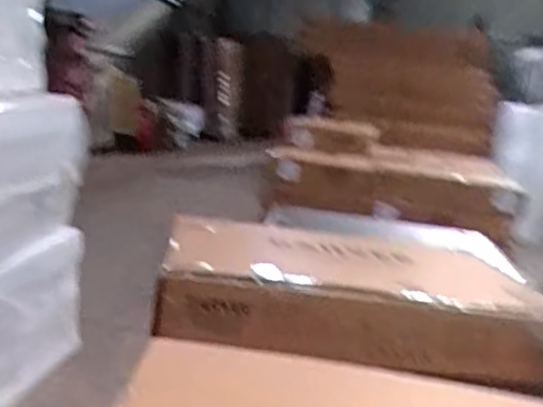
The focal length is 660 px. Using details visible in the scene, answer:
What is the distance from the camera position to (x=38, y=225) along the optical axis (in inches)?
104.79

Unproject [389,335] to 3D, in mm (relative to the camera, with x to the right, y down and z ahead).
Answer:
(240, 269, 1354)

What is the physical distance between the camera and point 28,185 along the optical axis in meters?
2.370

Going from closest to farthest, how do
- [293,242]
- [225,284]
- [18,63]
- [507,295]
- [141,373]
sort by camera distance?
[141,373] < [225,284] < [507,295] < [293,242] < [18,63]

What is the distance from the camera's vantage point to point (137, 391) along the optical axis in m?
0.864

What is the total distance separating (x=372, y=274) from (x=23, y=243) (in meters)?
1.459

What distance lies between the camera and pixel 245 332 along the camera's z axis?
1359mm

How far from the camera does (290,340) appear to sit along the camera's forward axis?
1359 mm

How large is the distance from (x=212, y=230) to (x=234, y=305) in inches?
21.39

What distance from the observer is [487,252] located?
2805mm

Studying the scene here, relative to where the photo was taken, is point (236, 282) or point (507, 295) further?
point (507, 295)

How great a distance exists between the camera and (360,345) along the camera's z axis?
135.2cm

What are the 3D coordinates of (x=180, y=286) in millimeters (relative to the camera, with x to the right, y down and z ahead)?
(-183, 168, 1320)

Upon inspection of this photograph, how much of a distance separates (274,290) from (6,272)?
4.606ft

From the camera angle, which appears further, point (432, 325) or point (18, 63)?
point (18, 63)

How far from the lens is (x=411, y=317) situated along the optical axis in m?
1.364

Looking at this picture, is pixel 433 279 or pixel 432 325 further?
pixel 433 279

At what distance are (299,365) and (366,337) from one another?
1.385 ft

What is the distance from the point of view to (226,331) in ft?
4.446

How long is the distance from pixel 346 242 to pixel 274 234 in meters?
0.199

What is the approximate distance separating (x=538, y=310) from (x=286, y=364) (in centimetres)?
71.3

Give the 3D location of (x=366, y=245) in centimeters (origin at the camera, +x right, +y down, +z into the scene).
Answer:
(25.5, 11.5, 180.0)

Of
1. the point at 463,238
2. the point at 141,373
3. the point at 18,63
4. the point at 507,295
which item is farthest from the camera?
the point at 463,238
